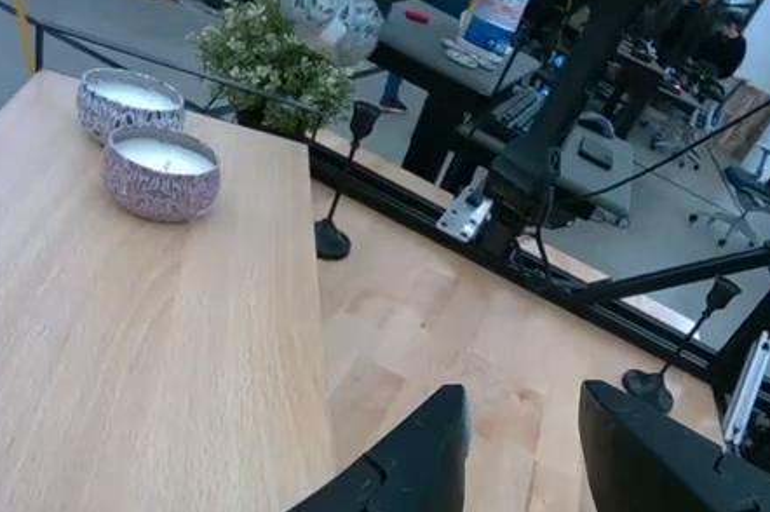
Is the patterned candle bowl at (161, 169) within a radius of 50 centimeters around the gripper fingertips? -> Yes
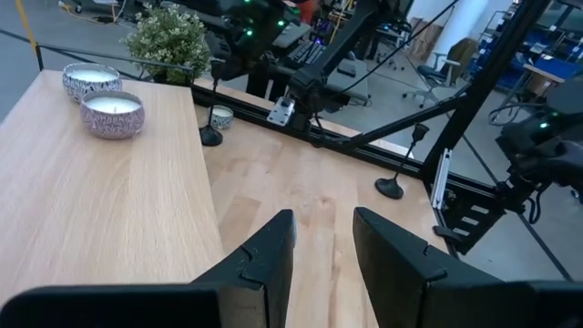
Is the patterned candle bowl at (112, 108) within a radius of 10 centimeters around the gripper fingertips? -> No
